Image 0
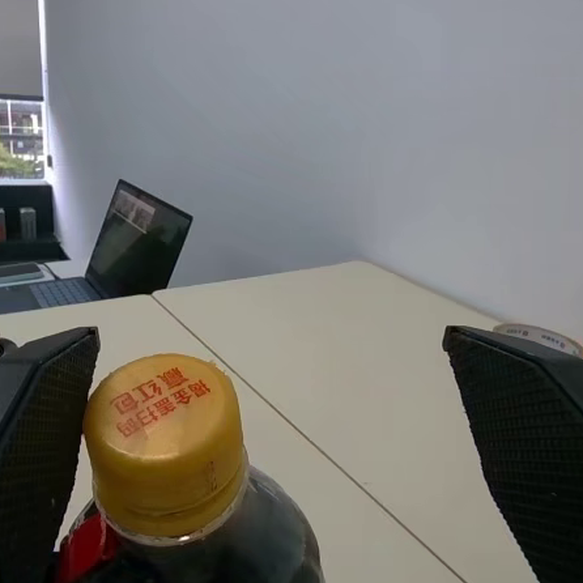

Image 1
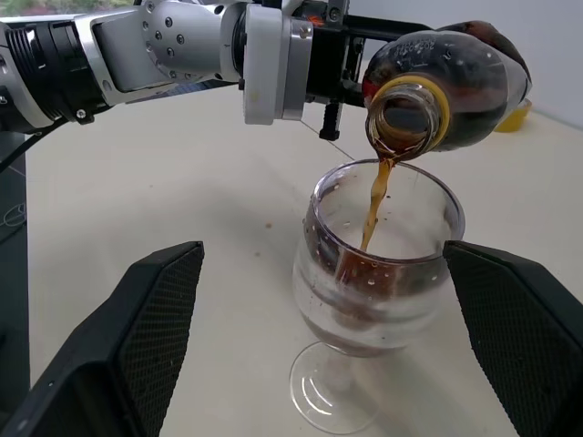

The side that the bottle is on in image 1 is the right.
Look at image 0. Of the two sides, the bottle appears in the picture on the left.
